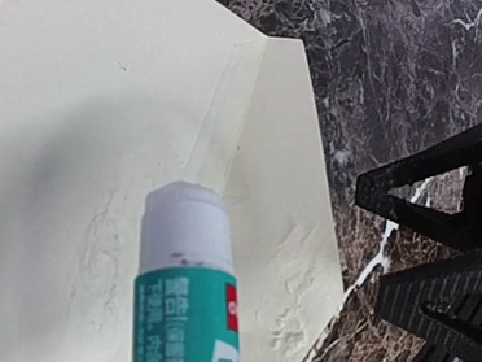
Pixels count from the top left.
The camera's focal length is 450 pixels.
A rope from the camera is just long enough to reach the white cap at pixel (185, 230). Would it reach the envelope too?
no
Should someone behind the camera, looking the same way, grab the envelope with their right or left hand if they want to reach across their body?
right
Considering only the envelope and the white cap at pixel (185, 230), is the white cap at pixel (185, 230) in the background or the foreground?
the foreground
